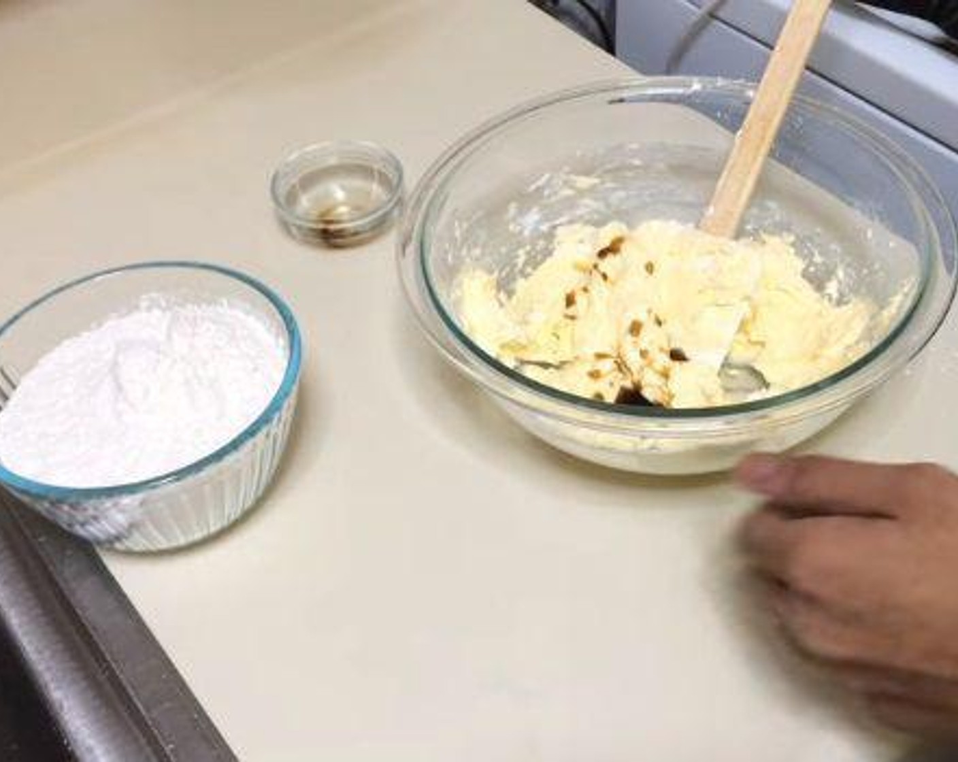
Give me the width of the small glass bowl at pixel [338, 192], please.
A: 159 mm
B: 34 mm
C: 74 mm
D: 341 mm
C
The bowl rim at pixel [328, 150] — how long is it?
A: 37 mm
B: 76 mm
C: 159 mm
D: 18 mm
B
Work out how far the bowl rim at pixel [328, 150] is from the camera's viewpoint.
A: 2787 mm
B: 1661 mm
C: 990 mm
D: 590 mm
C
